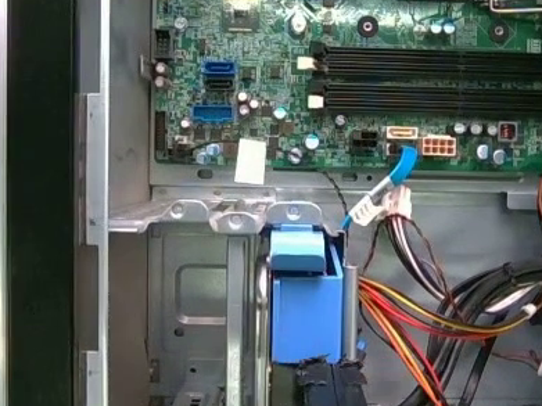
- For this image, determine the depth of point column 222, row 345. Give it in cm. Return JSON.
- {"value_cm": 33.2}
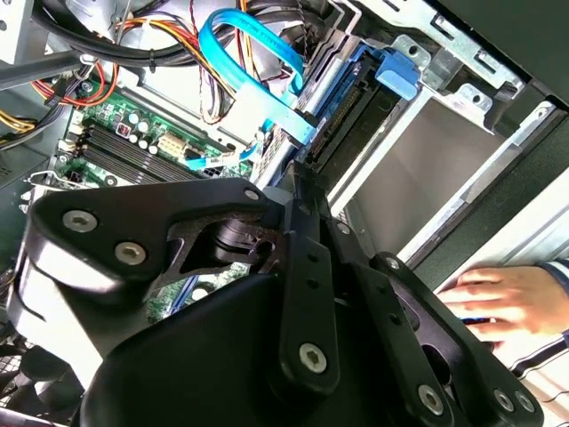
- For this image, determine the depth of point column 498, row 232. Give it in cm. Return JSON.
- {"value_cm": 16.3}
